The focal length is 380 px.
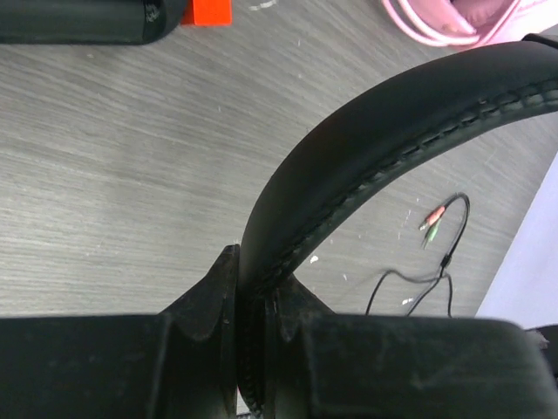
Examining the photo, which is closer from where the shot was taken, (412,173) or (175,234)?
(175,234)

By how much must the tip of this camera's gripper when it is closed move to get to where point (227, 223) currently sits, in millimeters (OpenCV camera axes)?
(-32, -7, 166)

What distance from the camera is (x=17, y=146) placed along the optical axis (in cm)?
20.6

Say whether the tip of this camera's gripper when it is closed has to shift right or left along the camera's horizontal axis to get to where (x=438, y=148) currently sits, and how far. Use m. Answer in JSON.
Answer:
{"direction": "right", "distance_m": 0.044}

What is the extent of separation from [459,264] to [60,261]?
0.580m

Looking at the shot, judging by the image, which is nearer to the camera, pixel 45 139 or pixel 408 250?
pixel 45 139

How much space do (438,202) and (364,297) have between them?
16.3cm

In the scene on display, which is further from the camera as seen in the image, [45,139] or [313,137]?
[45,139]

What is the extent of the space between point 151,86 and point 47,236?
0.384 ft

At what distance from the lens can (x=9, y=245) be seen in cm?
22.0

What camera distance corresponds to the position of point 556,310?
686 mm

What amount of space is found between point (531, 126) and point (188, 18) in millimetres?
592

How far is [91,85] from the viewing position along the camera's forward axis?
219mm

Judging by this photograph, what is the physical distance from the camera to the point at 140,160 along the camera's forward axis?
0.829ft

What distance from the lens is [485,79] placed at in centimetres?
7.9

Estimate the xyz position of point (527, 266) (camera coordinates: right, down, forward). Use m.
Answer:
(0.463, 0.107, 0.728)

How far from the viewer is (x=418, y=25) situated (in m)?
0.317

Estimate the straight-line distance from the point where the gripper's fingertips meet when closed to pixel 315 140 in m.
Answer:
0.070

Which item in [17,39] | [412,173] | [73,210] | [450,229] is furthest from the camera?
[450,229]

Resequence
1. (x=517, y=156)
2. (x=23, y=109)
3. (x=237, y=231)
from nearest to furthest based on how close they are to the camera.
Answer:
(x=23, y=109)
(x=237, y=231)
(x=517, y=156)

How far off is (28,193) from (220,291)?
0.184 m

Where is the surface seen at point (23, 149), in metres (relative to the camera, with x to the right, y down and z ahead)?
(-0.148, -0.035, 0.208)

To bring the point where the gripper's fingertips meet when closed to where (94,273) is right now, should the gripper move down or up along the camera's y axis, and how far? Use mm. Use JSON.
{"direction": "down", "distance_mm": 27}

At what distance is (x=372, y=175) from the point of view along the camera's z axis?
7.9 centimetres

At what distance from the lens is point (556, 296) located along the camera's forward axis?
69.0 cm

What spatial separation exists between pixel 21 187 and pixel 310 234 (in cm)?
20.7

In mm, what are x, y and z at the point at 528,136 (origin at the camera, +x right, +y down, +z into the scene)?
(395, -115, 618)
